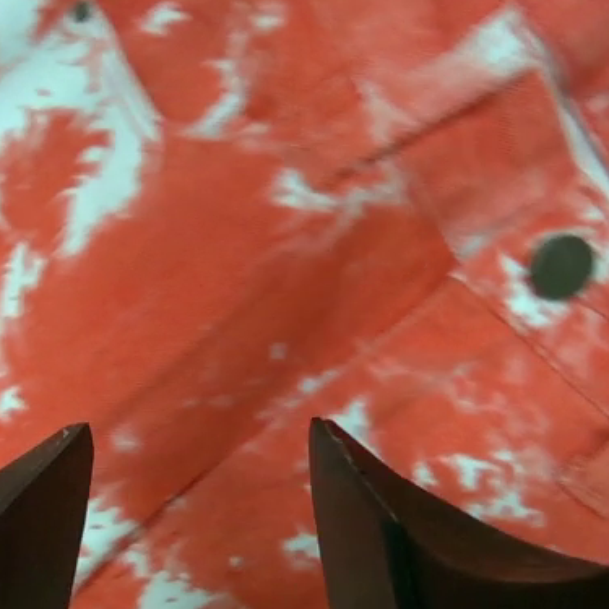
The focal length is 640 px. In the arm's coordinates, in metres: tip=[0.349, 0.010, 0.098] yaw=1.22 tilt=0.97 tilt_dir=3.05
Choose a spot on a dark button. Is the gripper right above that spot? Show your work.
Dark button: at (561, 263)
Spot straight below the gripper: (280, 420)
Error right in the picture ≈ 0.085 m
Error up in the picture ≈ 0.045 m
Picture right, in the arm's axes = (cos(yaw), sin(yaw)) = (cos(1.22), sin(1.22)) = (0.344, 0.939)
Picture up, in the arm's axes = (-sin(yaw), cos(yaw)) = (-0.939, 0.344)
Move = error right * picture right + error up * picture up = 0.085 * (0.344, 0.939) + 0.045 * (-0.939, 0.344) = (-0.013, 0.095) m
Target = tip + move = (0.349, 0.010) + (-0.013, 0.095) = (0.336, 0.105) m
Distance to move = sqrt((-0.013)^2 + 0.095^2) = 0.096 m
Lined up (within 0.02 m)? 0.096 >= 0.02, so no
